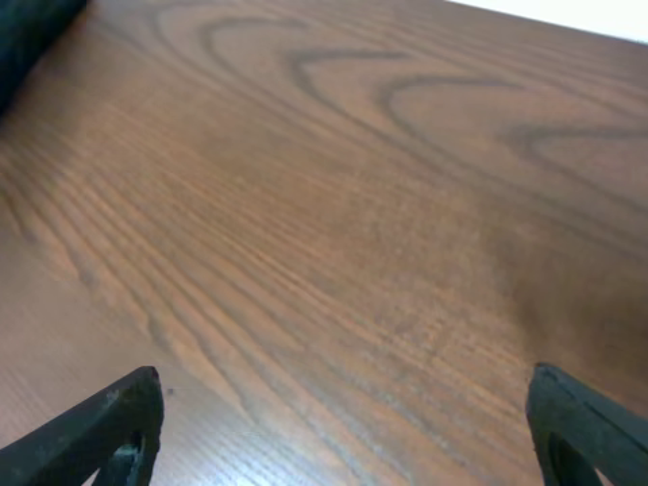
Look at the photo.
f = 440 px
- depth of point (161, 226): 0.347 m
- depth of point (604, 66): 0.292 m
- depth of point (605, 334): 0.231 m
- depth of point (456, 164): 0.296 m
